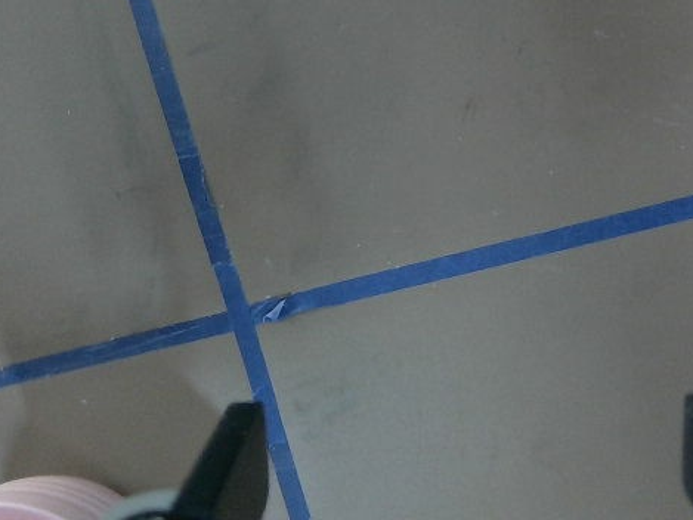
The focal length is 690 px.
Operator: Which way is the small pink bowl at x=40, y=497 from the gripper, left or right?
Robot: Left
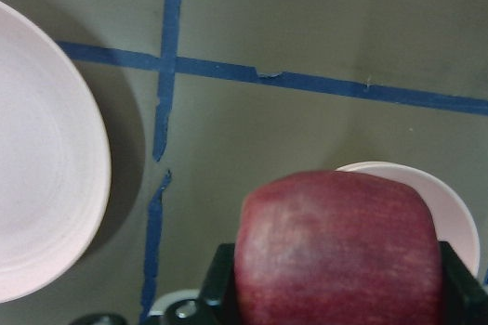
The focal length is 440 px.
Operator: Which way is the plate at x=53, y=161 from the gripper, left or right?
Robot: Left
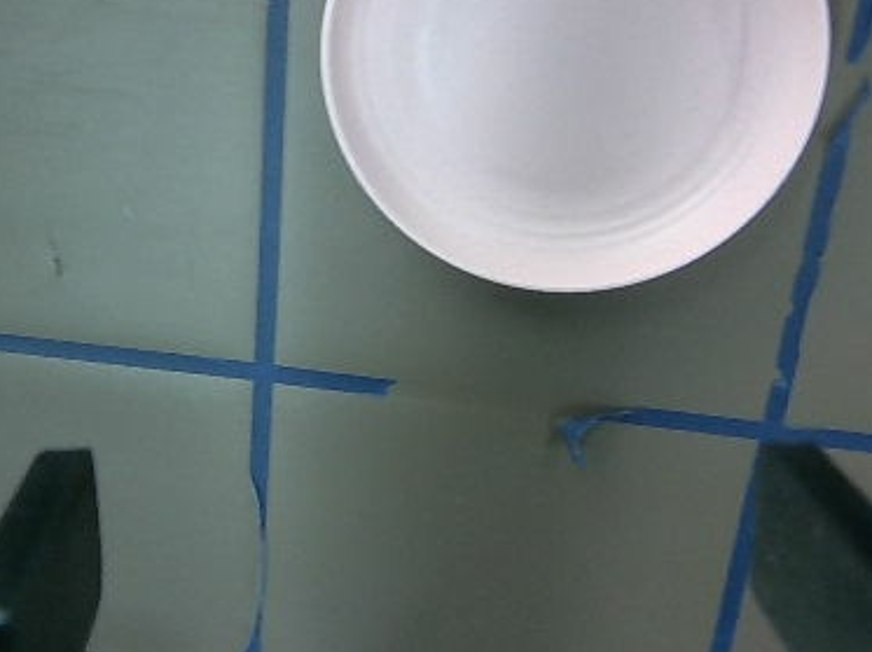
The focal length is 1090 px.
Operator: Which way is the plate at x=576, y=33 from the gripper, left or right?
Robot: Right
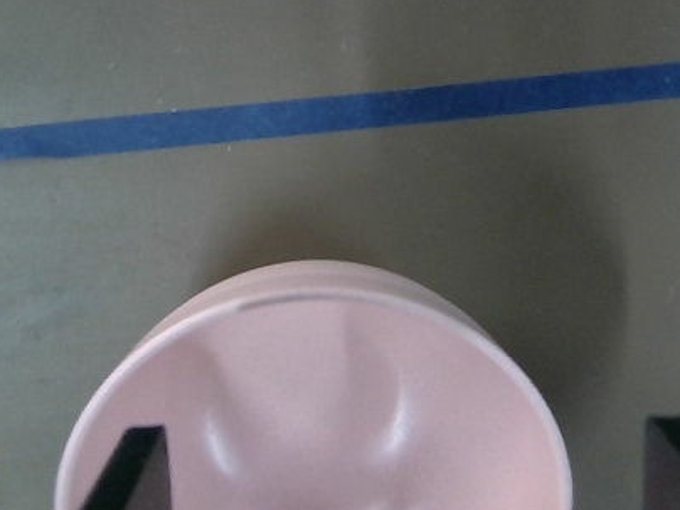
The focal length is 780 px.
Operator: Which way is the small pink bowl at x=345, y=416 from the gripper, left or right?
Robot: Left
